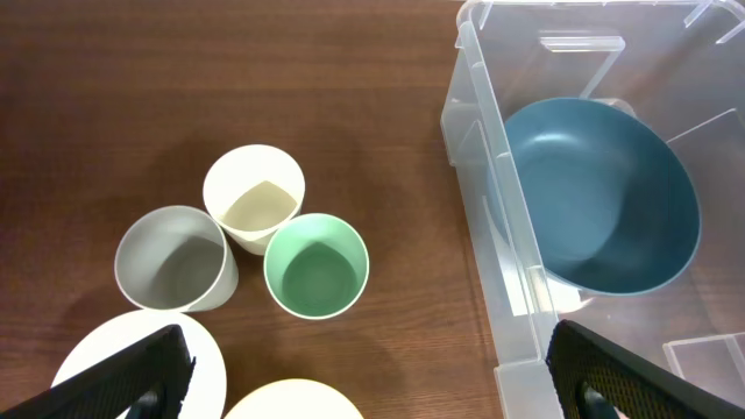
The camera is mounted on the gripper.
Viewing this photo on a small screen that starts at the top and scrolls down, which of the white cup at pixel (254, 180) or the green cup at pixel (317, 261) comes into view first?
the white cup

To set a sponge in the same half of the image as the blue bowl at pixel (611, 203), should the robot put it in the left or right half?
right

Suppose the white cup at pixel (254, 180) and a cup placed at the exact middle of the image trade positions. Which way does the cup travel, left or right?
left

